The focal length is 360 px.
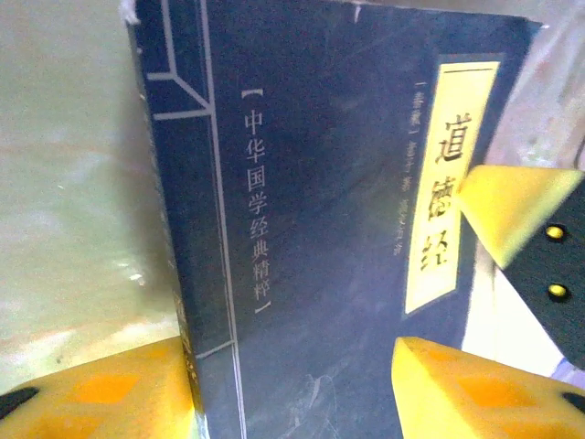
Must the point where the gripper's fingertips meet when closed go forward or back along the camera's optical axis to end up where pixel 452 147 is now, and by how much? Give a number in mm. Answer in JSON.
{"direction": "forward", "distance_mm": 22}

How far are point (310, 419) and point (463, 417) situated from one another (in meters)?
0.071

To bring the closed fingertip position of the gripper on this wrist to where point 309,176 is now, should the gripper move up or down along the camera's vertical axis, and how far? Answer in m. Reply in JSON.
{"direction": "up", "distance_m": 0.040}

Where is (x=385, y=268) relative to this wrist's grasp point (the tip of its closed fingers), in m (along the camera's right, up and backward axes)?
(0.029, 0.014, -0.022)

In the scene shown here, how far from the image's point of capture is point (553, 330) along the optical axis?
0.104 m

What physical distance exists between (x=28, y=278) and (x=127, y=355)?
25 millimetres

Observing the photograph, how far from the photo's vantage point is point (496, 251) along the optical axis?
114 millimetres

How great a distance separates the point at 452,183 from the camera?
0.125 metres

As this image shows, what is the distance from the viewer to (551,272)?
10.4 cm

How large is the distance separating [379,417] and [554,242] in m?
0.097

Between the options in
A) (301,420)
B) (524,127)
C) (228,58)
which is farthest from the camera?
(524,127)

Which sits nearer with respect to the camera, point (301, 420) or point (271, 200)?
point (271, 200)

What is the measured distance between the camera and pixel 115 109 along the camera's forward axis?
6.8cm

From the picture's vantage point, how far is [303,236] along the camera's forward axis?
89mm

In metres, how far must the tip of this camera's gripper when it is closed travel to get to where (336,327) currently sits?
0.020

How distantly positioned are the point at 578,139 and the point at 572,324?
6.79 inches

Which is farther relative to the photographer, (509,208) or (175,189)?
(509,208)

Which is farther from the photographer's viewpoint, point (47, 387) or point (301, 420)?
point (301, 420)

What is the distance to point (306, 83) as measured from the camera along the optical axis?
0.075 metres

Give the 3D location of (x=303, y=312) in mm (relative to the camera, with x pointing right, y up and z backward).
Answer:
(3, -25, -98)

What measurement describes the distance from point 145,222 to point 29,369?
40mm

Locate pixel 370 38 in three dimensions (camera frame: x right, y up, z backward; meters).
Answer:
(0.018, 0.041, -0.081)

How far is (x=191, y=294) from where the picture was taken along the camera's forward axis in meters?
0.073

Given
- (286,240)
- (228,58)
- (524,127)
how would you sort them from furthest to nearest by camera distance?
1. (524,127)
2. (286,240)
3. (228,58)

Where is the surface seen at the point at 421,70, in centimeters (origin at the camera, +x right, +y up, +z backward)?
(3.4, 3.9, -9.5)

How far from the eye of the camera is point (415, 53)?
0.091 metres

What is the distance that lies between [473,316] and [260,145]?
203 mm
